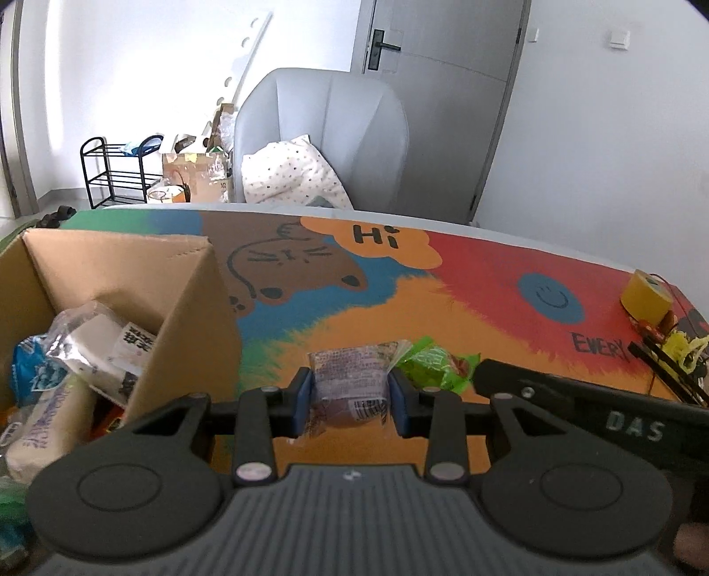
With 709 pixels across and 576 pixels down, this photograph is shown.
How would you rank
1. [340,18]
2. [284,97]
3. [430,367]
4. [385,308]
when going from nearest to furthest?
1. [430,367]
2. [385,308]
3. [284,97]
4. [340,18]

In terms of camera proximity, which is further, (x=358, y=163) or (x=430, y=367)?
(x=358, y=163)

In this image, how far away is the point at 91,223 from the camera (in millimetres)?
323

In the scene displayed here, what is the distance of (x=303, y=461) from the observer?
0.168 m

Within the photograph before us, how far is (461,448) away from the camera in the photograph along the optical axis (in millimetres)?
68

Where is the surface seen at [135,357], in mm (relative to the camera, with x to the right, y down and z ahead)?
(-109, 31, 140)

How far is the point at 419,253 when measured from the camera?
0.351 meters

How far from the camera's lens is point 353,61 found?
134.4 cm

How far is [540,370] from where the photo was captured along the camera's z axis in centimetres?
24.2

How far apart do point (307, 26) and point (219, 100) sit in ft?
1.937

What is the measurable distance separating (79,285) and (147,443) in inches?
6.17

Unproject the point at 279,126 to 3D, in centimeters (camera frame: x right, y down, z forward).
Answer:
(-19.2, -46.4, 79.8)

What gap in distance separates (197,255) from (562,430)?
0.514ft

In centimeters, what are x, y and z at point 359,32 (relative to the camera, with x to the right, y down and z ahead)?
(4.3, -130.5, 124.2)

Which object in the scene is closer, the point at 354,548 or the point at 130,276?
the point at 354,548

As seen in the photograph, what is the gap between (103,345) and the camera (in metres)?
0.132

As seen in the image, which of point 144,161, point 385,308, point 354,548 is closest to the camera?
point 354,548

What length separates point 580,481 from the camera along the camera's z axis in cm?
4.7

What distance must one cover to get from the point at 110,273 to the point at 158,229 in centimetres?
20.5

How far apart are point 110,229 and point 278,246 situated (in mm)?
221

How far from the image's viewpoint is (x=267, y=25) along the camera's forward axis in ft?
3.954

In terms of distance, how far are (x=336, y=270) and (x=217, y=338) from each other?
175mm

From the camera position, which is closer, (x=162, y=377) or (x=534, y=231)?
(x=162, y=377)
